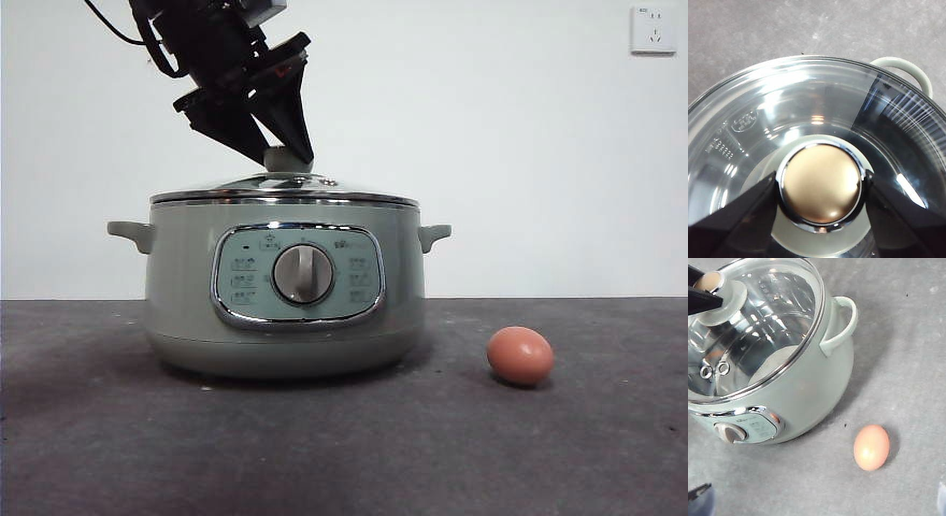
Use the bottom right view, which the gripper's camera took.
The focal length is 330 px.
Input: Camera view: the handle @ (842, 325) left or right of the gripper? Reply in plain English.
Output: Relative to the gripper, the handle @ (842, 325) is on the right.
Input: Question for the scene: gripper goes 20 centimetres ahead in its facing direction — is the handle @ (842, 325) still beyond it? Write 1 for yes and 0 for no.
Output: 1
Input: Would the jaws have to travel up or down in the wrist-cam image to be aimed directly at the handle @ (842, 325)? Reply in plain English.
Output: In image space, the end effector points at the handle @ (842, 325) after moving up.
